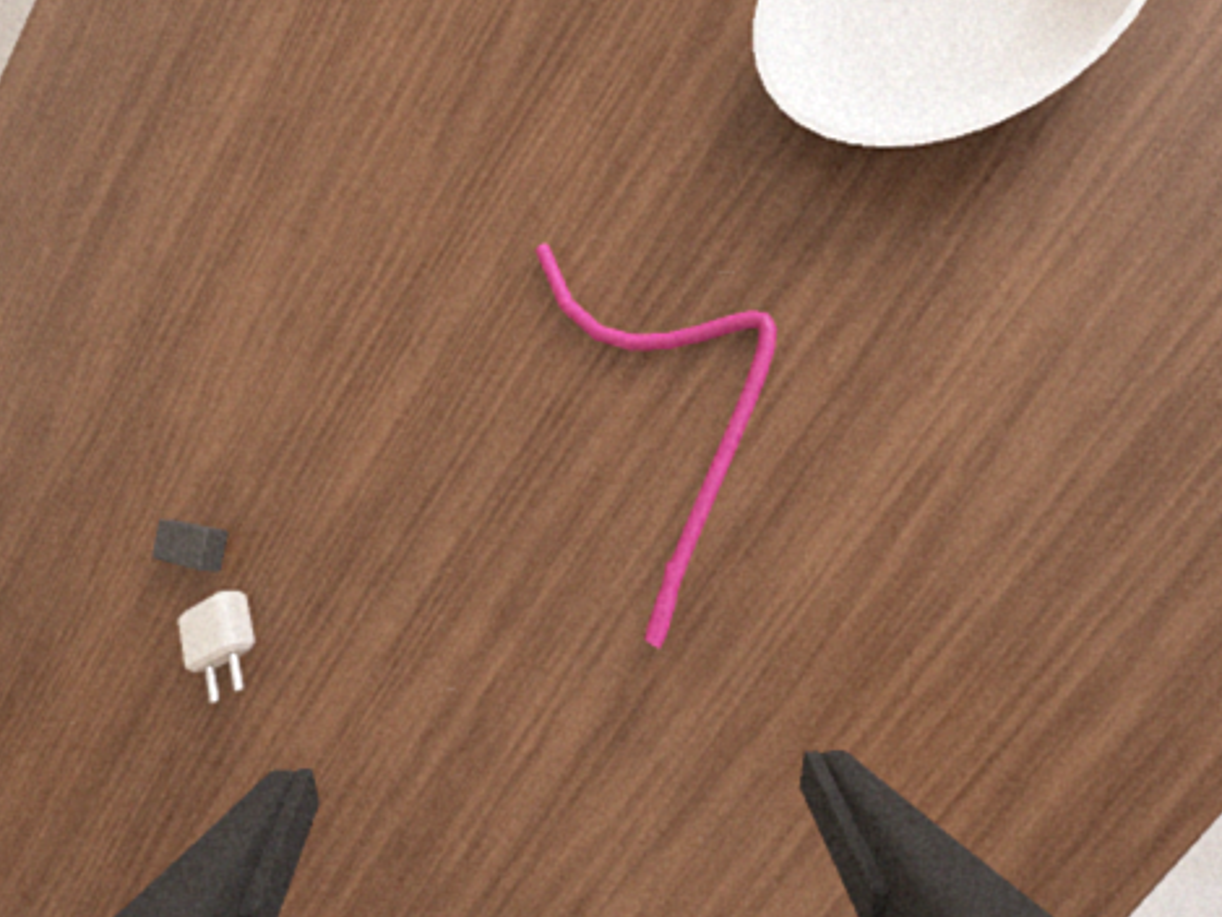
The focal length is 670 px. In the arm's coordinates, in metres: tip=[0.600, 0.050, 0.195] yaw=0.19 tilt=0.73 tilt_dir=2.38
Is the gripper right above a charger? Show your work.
Charger: at (217, 636)
Going straight down, the gripper lands at: (745, 678)
Error right in the image ≈ -0.255 m
Error up in the image ≈ 0.019 m
Image right, in the arm's axes = (cos(yaw), sin(yaw)) = (cos(0.19), sin(0.19)) = (0.982, 0.189)
Image up, in the arm's axes = (-sin(yaw), cos(yaw)) = (-0.189, 0.982)
Move = error right × image right + error up × image up = -0.255 × (0.982, 0.189) + 0.019 × (-0.189, 0.982) = (-0.254, -0.030) m
New position = tip + move = (0.600, 0.050) + (-0.254, -0.030) = (0.346, 0.020) m
Distance to move = √((-0.254)² + (-0.030)²) = 0.256 m
Lined up (within 0.02 m)? 0.256 ≥ 0.02, so no
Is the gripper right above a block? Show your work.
Block: at (188, 545)
Going straight down, the gripper lands at: (745, 678)
Error right in the image ≈ -0.288 m
Error up in the image ≈ 0.067 m
Image right, in the arm's axes = (cos(yaw), sin(yaw)) = (cos(0.19), sin(0.19)) = (0.982, 0.189)
Image up, in the arm's axes = (-sin(yaw), cos(yaw)) = (-0.189, 0.982)
Move = error right × image right + error up × image up = -0.288 × (0.982, 0.189) + 0.067 × (-0.189, 0.982) = (-0.295, 0.011) m
New position = tip + move = (0.600, 0.050) + (-0.295, 0.011) = (0.305, 0.061) m
Distance to move = √((-0.295)² + 0.011²) = 0.295 m
Lined up (within 0.02 m)? 0.295 ≥ 0.02, so no
